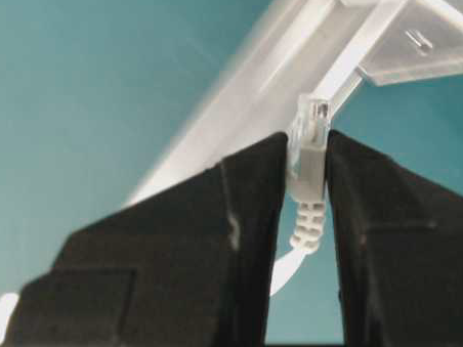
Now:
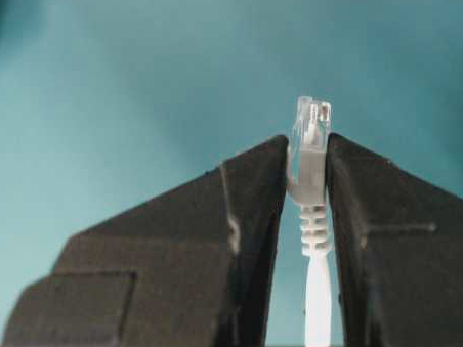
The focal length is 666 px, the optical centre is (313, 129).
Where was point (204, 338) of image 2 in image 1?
on the gripper
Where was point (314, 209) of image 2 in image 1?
moved
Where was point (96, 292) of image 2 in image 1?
on the gripper
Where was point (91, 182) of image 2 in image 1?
out of view
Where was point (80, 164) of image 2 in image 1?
out of view
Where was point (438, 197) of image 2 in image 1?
on the gripper
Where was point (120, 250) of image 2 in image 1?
on the gripper
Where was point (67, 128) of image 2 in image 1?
out of view
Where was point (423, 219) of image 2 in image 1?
on the gripper
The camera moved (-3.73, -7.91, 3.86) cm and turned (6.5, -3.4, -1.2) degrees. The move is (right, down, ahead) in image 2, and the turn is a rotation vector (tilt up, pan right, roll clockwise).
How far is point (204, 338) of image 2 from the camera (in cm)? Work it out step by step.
In image 1: it moves with the camera, so can't triangulate
Depth by eye ≈ 6.7 cm
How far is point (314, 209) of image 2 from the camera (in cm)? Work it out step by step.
In image 1: it moved, so can't triangulate
Depth by eye ≈ 16.0 cm
